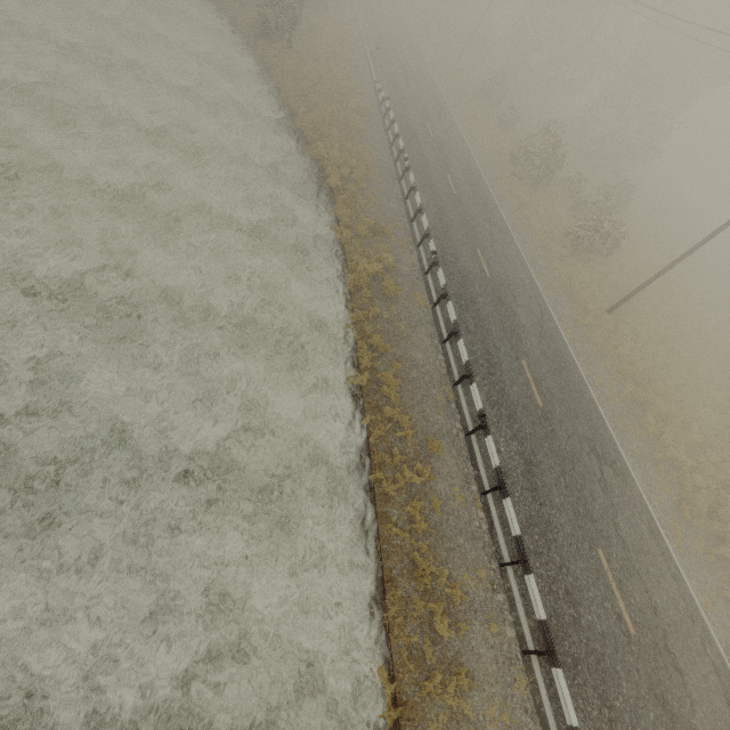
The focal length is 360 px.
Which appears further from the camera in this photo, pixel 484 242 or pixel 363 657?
pixel 484 242

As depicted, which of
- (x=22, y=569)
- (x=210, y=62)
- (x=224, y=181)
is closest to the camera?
(x=22, y=569)

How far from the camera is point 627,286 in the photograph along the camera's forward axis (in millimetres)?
24125

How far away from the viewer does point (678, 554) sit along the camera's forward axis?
13164mm

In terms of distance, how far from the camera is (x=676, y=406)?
734 inches

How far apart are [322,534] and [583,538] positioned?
27.9 ft

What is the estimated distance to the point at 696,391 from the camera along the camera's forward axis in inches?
798

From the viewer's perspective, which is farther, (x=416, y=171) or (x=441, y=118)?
(x=441, y=118)

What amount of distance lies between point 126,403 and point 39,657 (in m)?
5.48

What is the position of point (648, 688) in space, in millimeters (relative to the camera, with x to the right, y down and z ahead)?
(7638, 8714, 9836)

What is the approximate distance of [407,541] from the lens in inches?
396

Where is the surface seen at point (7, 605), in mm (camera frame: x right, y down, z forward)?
(-7030, 4720, 7176)

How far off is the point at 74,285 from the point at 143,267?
2.07 meters

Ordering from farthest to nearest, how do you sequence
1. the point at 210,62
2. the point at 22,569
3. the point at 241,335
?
the point at 210,62
the point at 241,335
the point at 22,569

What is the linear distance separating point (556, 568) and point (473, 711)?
14.6 ft

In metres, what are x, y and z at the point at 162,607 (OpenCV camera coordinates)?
(-4.41, 5.28, 7.95)

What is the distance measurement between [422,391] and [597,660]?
28.9ft

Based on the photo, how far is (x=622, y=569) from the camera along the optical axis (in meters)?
11.7

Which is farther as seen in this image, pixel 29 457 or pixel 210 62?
pixel 210 62

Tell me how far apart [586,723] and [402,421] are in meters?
8.64
